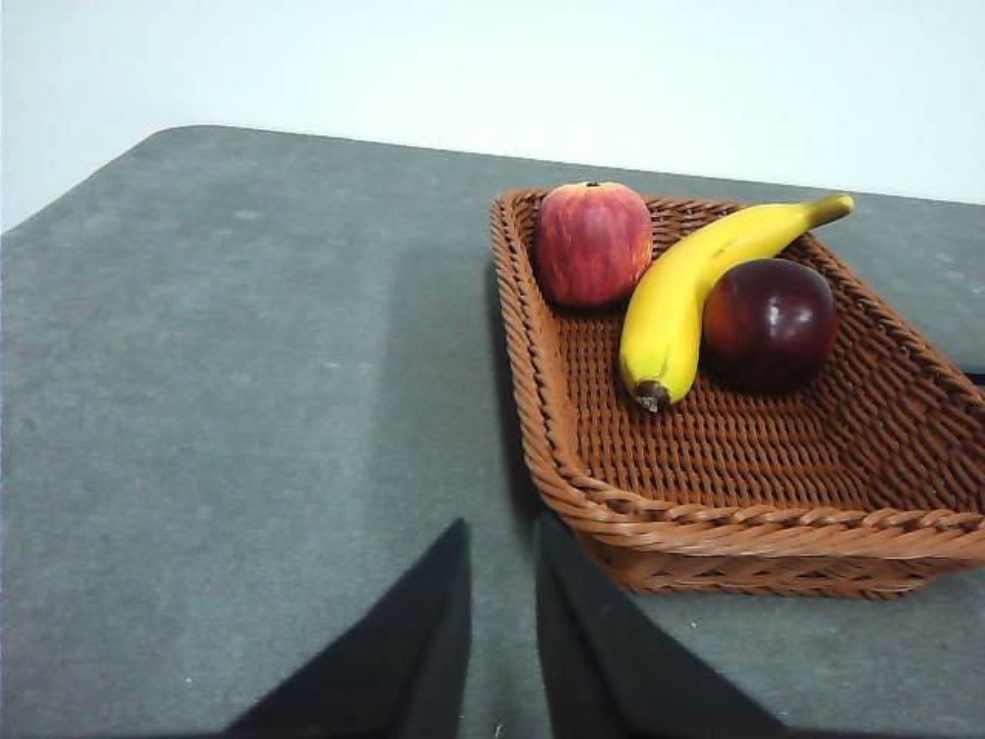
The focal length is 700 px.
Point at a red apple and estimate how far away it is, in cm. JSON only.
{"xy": [593, 242], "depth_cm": 37.8}
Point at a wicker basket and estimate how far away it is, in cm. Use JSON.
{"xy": [739, 530], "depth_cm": 20.7}
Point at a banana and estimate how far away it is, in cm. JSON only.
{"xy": [693, 287], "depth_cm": 36.8}
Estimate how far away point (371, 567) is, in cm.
25.6
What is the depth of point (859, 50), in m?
0.66
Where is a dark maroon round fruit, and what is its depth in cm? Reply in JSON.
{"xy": [770, 321], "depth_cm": 33.4}
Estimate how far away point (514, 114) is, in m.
0.69
